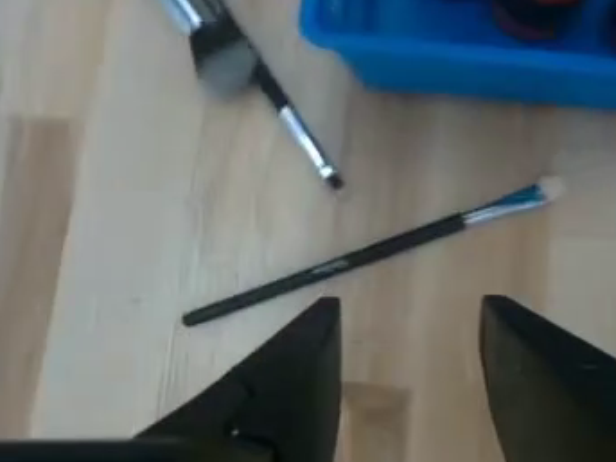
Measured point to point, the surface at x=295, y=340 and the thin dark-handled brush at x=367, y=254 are 122 millimeters apart.
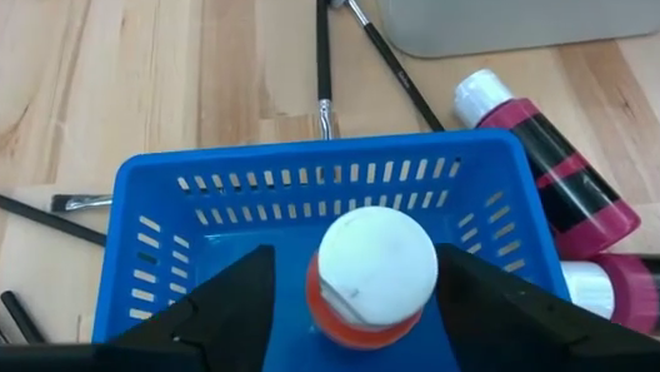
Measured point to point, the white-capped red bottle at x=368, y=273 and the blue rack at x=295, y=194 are 93 millimeters apart.
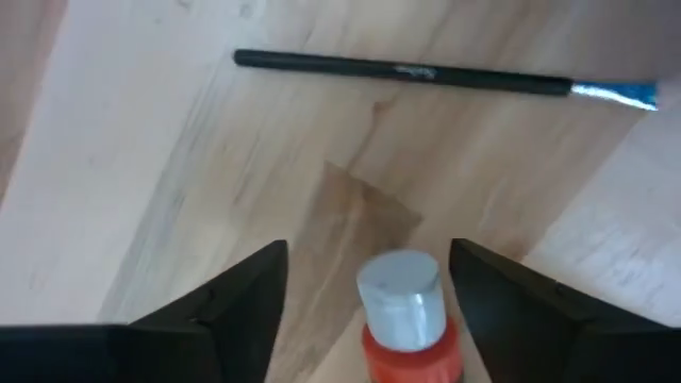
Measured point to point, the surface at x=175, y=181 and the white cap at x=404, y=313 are 86 millimeters apart.
